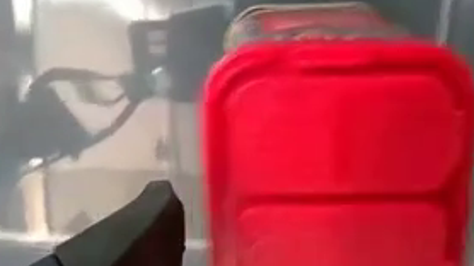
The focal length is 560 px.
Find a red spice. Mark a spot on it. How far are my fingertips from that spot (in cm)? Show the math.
Where the fingertips would meet: at (330, 215), depth ≈ 11.0 cm
Red spice: at (340, 203), depth ≈ 10.2 cm
Forward = object depth - fingertip depth = 10.2 - 11.0 = -0.8 cm
Right of the fingertips ≈ 0.1 cm
Down from the fingertips ≈ -0.4 cm
Distance = √(forward² + right² + down²) = √((-0.8)² + 0.1² + (-0.4)²) = 0.9 cm
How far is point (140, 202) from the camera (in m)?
0.094
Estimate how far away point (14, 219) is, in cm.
19.8
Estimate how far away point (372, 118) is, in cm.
9.8
